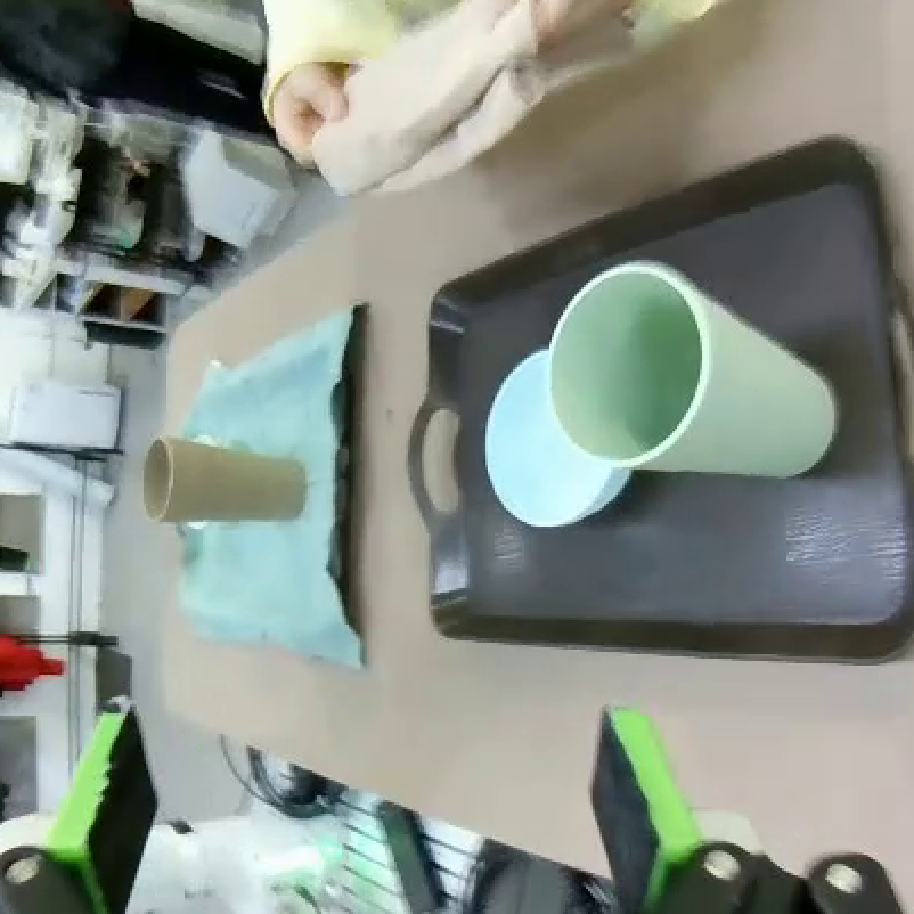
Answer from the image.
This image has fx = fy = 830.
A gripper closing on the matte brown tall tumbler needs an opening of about 7.1 cm.
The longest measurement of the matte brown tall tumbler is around 16.5 cm.
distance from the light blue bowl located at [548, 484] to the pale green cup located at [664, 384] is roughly 13.3 cm
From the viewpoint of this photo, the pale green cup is 39.8 cm away.
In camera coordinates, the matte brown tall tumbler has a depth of 78.5 cm.
